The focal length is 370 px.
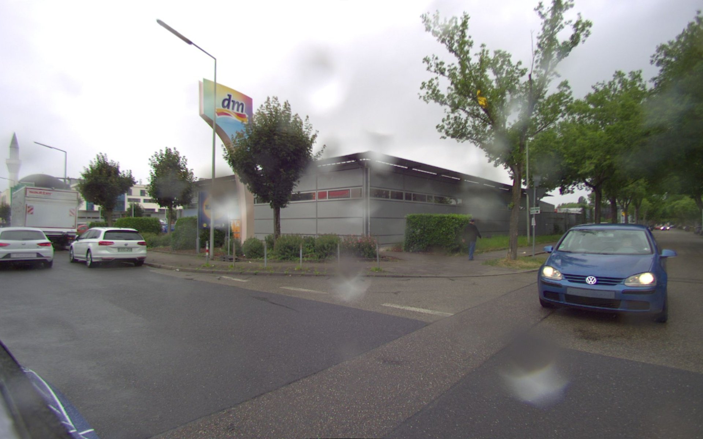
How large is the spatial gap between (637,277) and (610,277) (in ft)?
1.35

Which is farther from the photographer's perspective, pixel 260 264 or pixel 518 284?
pixel 260 264

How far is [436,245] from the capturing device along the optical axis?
1681 cm

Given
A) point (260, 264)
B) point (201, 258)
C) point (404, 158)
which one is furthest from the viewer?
point (404, 158)

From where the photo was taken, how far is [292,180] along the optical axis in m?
16.0

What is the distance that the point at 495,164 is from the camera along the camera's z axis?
105 ft

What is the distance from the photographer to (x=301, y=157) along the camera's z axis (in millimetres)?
16009

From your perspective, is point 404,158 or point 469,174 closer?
point 404,158

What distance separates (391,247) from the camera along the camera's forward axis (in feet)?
63.9

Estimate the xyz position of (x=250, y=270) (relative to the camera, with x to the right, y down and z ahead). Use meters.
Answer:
(-3.05, 1.62, 11.71)

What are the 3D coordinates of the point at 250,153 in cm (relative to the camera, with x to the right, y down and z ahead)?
(-429, -284, 1643)

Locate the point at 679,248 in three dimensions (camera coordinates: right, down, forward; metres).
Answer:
(5.32, 0.47, 5.84)

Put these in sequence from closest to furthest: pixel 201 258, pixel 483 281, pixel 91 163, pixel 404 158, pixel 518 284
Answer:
1. pixel 518 284
2. pixel 483 281
3. pixel 201 258
4. pixel 404 158
5. pixel 91 163

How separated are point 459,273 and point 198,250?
12.4m

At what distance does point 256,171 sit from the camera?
51.1 ft

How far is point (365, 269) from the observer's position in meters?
11.5

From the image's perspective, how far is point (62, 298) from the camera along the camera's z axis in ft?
24.0

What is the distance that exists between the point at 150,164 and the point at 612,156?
31.4 meters

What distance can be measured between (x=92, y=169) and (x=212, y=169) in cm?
2229

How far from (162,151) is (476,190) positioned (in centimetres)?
2461

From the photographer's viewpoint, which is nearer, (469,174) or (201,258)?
(201,258)

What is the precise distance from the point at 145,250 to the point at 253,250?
3978 millimetres

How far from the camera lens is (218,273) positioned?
456 inches
